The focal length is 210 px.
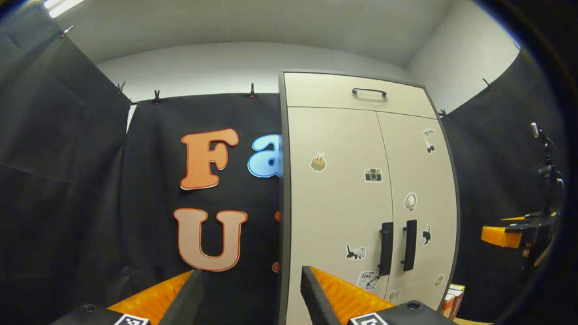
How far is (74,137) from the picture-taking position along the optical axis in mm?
418

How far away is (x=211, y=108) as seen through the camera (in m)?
1.019

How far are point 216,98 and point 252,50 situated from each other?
1.400 m

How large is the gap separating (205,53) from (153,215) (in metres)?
2.064

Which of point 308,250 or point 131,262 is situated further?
point 131,262

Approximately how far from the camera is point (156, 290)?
0.087 m

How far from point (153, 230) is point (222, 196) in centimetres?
36.6

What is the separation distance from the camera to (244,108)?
104.9 centimetres

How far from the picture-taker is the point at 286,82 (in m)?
0.593

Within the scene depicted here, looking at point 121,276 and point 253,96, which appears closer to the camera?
point 121,276

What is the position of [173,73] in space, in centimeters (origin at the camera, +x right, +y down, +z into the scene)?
(-115.4, -110.8, 177.8)

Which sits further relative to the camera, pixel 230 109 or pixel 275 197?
pixel 230 109

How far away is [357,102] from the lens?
58.2 cm

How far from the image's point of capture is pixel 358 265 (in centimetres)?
42.2

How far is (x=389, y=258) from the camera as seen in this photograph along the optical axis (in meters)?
0.398

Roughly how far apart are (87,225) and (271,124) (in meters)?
0.962

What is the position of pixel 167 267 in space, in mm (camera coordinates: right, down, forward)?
(-518, 535, 700)
